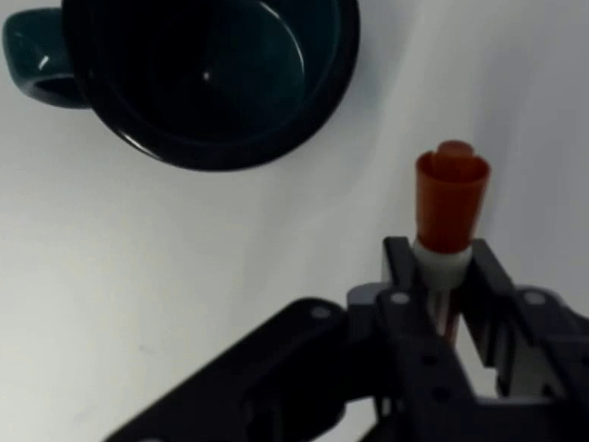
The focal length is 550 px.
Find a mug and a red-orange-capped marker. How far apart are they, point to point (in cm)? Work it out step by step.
Mug: pixel (195, 42), depth ≈ 26.1 cm
Red-orange-capped marker: pixel (453, 171), depth ≈ 14.1 cm
Offset in the image plane ≈ 11.8 cm
Depth offset = 26.1 - 14.1 = 12.0 cm
Total distance = sqrt(offset in the image plane^2 + depth offset^2) = sqrt(11.8^2 + 12.0^2) = 16.8 cm
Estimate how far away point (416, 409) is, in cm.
8.4
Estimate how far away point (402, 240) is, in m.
0.162
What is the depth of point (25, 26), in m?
0.196
